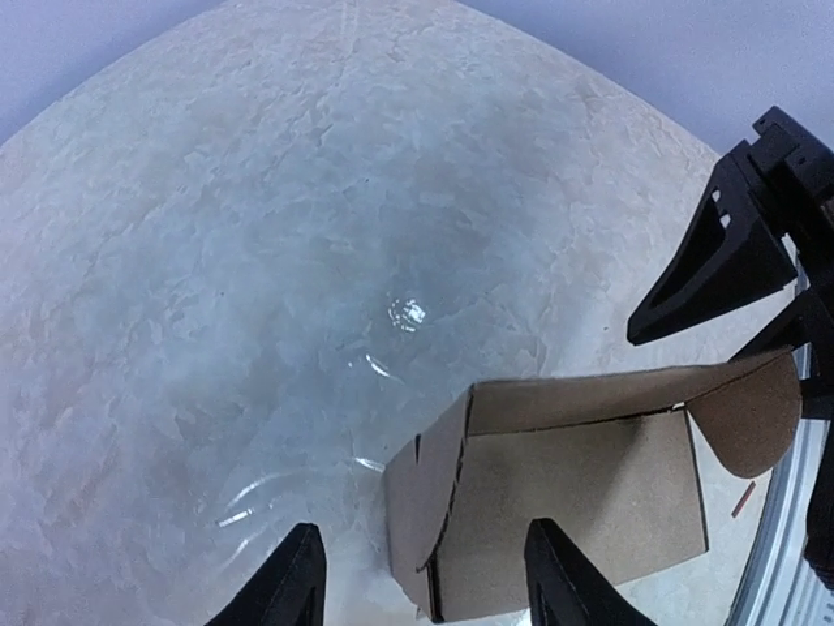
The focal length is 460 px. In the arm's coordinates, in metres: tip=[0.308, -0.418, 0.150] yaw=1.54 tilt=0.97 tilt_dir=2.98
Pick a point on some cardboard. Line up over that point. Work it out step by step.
Cardboard: pixel (592, 453)
Where the gripper would land: (377, 543)
Gap right in the image ≈ 0.064 m
Gap up in the image ≈ 0.026 m
Image right, in the arm's axes = (cos(yaw), sin(yaw)) = (cos(1.54), sin(1.54)) = (0.031, 1.000)
Image up, in the arm's axes = (-sin(yaw), cos(yaw)) = (-1.000, 0.031)
Move = gap right · image right + gap up · image up = 0.064 · (0.031, 1.000) + 0.026 · (-1.000, 0.031) = (-0.024, 0.065) m
Goal = tip + move = (0.308, -0.418) + (-0.024, 0.065) = (0.284, -0.353) m
Length of the move = √((-0.024)² + 0.065²) = 0.069 m
Already lined up (within 0.02 m)? 0.069 ≥ 0.02, so no
